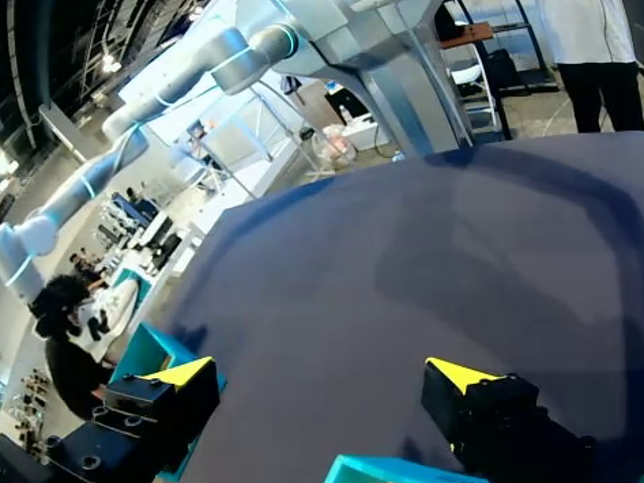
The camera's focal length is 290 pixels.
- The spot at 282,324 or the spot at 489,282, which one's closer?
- The spot at 489,282
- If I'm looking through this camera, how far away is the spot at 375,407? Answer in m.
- 0.355 metres
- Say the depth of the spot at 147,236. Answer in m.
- 4.331 metres
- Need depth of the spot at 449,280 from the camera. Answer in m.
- 0.423 metres
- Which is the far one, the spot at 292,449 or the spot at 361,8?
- The spot at 361,8
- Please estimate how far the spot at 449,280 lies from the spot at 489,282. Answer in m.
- 0.066 metres
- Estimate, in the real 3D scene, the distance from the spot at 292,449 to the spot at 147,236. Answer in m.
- 4.965 metres
